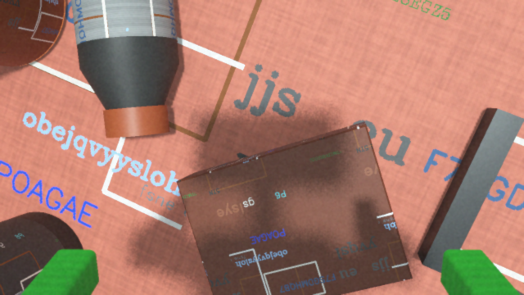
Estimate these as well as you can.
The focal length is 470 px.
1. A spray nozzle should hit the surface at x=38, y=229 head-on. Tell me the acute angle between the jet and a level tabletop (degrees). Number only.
0
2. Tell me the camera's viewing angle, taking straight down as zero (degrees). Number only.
12
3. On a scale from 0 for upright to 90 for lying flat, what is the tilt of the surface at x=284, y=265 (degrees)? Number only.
90
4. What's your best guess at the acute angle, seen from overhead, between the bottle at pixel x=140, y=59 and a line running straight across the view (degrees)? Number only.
85
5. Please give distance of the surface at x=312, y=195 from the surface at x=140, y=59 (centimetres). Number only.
9.6
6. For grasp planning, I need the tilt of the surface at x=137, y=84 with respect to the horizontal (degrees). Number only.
40
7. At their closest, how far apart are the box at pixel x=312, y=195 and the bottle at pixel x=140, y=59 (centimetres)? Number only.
2.3
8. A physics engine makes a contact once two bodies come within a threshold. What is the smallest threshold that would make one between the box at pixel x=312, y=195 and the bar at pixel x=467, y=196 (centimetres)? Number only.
0.6
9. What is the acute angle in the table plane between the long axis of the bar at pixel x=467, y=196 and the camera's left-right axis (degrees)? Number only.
68
